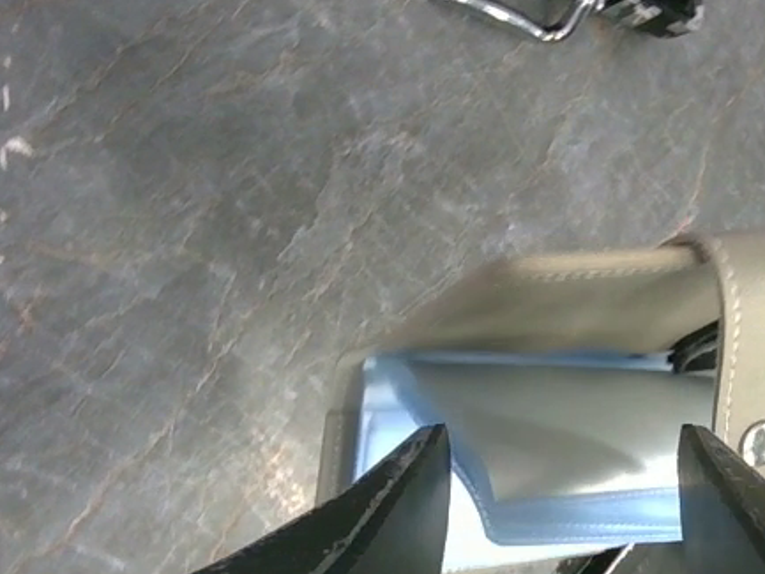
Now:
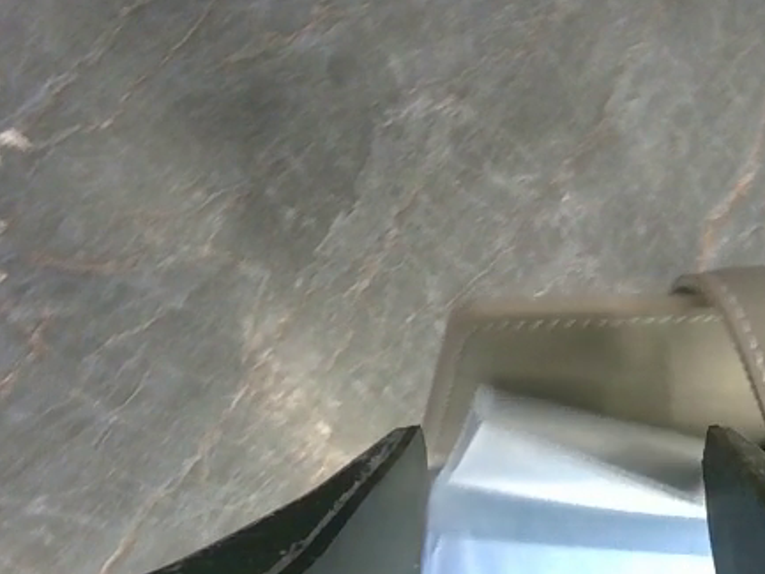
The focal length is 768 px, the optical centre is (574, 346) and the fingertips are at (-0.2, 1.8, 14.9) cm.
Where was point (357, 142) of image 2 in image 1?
[318, 166]
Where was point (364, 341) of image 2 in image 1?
[320, 341]
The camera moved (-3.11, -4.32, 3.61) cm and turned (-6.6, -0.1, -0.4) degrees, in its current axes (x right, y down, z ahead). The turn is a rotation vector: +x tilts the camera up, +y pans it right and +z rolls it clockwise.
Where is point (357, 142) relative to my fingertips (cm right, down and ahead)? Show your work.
Match in image 1: (318, 166)
Lens distortion: small
Corrected for the turn = (318, 166) rotated by (6.6, 0.1, 0.4) degrees = (312, 68)
Shift in y = 68 − 142 = -74 px
Pixels from centre = 68 − 346 = -278 px
Depth = (focal length × move down − pixels from centre × move ahead) / shift = (768 × (-4.32) − (-278) × 3.61) / (-74) = (-3317.76 − (-1003.58)) / (-74) = -2314.18 / (-74) = 31.3 cm
Right of the camera = (x − centre x) × depth / focal length = (357 − 574) × 31.3 / 768 = -8.8 cm
Down from the camera = (y − centre y) × depth / focal length = (142 − 346) × 31.3 / 768 = -8.3 cm
From the fingertips = (right, down, depth) − fingertips = (-8.8, -8.3, 31.3) − (-0.2, 1.8, 14.9) = (-8.6, -10.1, 16.4) cm
If I closed now, would that point be between the fingertips? no
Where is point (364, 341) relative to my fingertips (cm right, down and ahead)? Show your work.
Match in image 1: (320, 341)
Lens distortion: small
Corrected for the turn = (320, 341) rotated by (6.6, 0.1, 0.4) degrees = (320, 250)
Shift in y = 250 − 341 = -91 px
Pixels from centre = 250 − 346 = -96 px
Depth = (focal length × move down − pixels from centre × move ahead) / shift = (768 × (-4.32) − (-96) × 3.61) / (-91) = (-3317.76 − (-346.56)) / (-91) = -2971.2 / (-91) = 32.7 cm
Right of the camera = (x − centre x) × depth / focal length = (364 − 574) × 32.7 / 768 = -8.9 cm
Down from the camera = (y − centre y) × depth / focal length = (341 − 346) × 32.7 / 768 = -0.2 cm
From the fingertips = (right, down, depth) − fingertips = (-8.9, -0.2, 32.7) − (-0.2, 1.8, 14.9) = (-8.7, -2.0, 17.8) cm
If I closed now, would that point be between the fingertips? no
